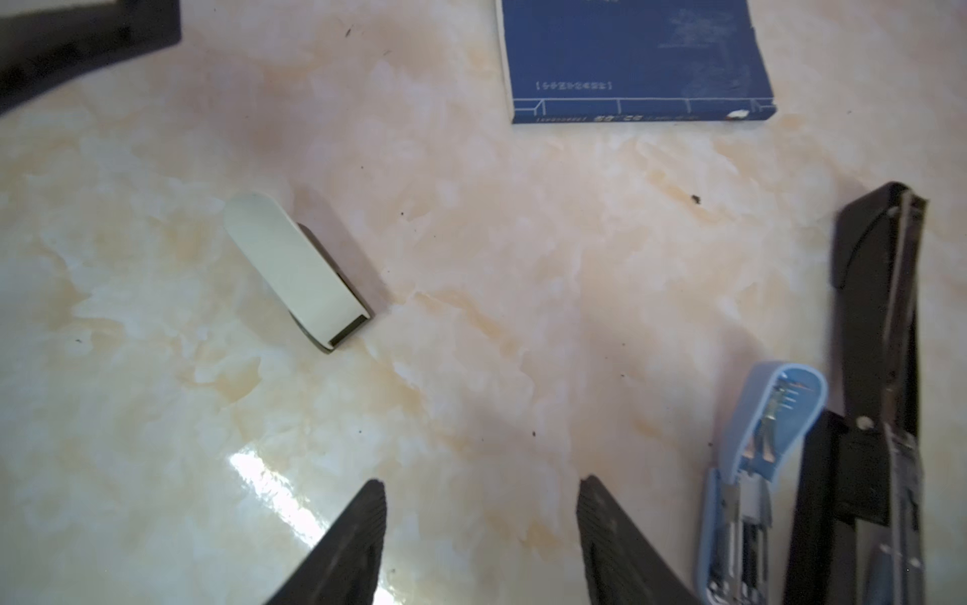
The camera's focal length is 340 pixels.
What is the current distance between the fingertips and the long black stapler near [879, 367]?

Something like 22.0 cm.

What is the current distance between the fingertips and the blue stapler near [769, 435]?

Something like 15.2 cm.

